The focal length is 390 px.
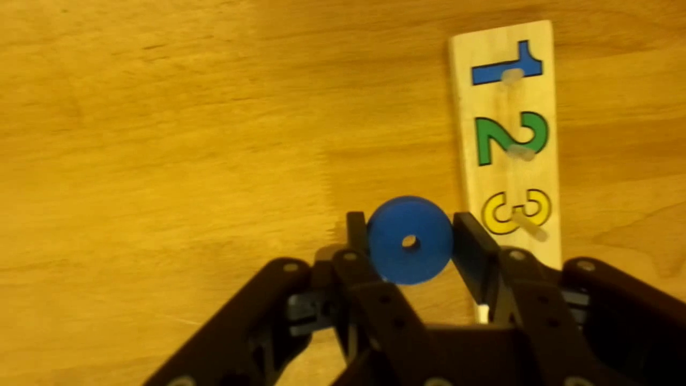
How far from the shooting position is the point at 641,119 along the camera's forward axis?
0.766ft

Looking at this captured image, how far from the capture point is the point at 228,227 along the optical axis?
245mm

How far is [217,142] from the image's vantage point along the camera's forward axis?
233 mm

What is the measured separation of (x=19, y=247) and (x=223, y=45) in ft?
0.591

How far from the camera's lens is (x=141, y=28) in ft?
0.712

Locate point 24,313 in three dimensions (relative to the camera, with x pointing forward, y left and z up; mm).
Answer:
(257, 208, -78)

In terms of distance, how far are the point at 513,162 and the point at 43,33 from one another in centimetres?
27.3

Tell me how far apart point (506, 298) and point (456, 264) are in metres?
0.054

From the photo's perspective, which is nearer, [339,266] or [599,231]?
[339,266]

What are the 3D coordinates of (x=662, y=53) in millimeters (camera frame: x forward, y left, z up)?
(225, -182, 81)

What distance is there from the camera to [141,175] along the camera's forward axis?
0.237 meters

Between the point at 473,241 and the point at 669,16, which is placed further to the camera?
the point at 669,16

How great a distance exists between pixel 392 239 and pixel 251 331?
3.17 inches

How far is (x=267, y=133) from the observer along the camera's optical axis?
232 millimetres

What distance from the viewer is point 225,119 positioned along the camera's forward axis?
0.229 meters

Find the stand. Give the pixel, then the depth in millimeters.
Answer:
(501, 178), 230 millimeters

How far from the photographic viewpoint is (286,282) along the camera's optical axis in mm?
109

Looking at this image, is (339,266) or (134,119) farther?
(134,119)

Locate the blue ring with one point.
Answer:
[387,244]
